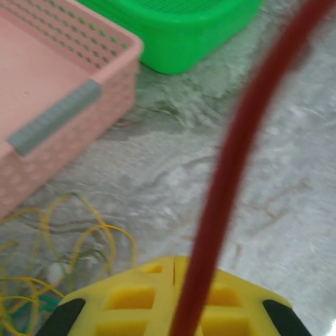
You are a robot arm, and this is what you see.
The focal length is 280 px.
### What planar nudge makes the fingers point straight at the green basket seen at (x=180, y=36)?
Right by 0.7 cm, then up by 7.3 cm

### What planar nudge makes the fingers point straight at the pink basket seen at (x=47, y=134)?
Left by 9.2 cm, then up by 0.8 cm

### what depth is the pink basket seen at (x=47, y=134) at
20.0 cm

### If the hand keeps moving straight where it points, how far until the fingertips are level with the green basket seen at (x=180, y=36)?
22.1 cm

